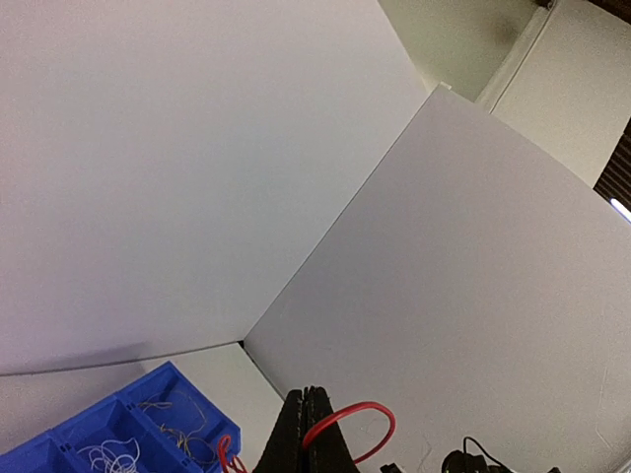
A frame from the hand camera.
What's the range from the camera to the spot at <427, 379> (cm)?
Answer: About 74.2 centimetres.
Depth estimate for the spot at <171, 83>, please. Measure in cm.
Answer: Somewhere near 37.4 centimetres.
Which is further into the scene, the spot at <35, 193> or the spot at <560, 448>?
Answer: I think the spot at <560, 448>.
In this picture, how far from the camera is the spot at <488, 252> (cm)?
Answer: I'd say 71.2 centimetres.
